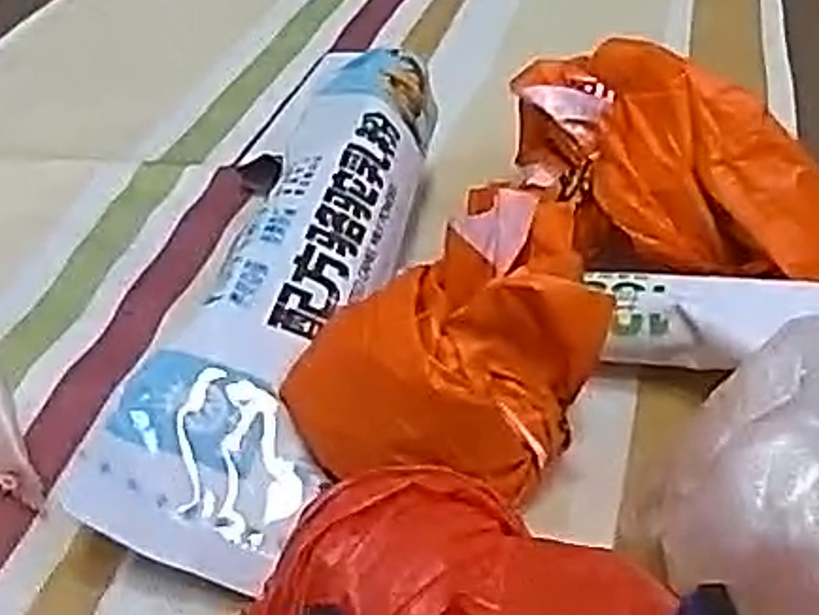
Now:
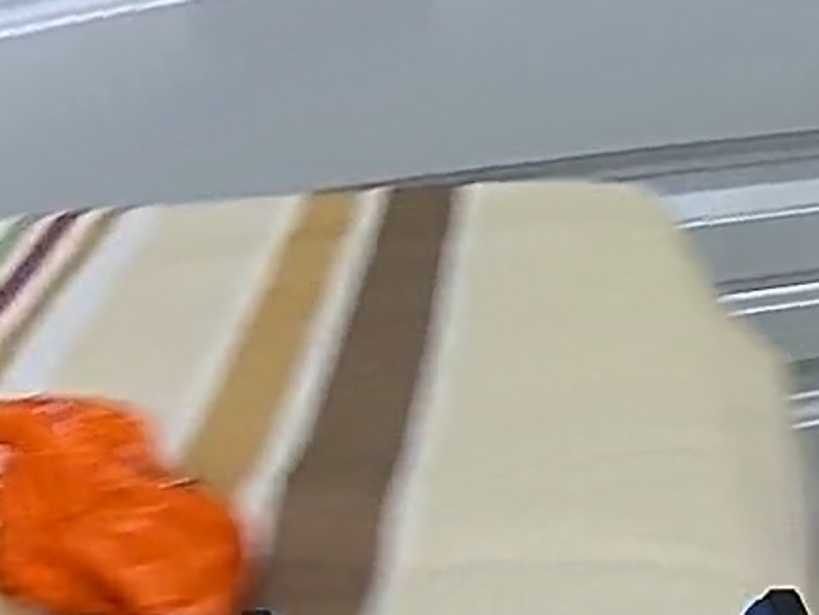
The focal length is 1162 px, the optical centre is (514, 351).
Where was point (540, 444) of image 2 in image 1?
out of view
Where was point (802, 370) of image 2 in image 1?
out of view
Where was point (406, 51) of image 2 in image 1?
out of view
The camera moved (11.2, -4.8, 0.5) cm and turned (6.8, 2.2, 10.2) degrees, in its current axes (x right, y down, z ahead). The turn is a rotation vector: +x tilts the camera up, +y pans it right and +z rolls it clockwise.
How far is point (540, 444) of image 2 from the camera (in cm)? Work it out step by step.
Same point in image 1: out of view, so can't triangulate
Estimated depth ≈ 28.7 cm
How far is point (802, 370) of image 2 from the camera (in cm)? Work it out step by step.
Same point in image 1: out of view, so can't triangulate
Estimated depth ≈ 71.6 cm
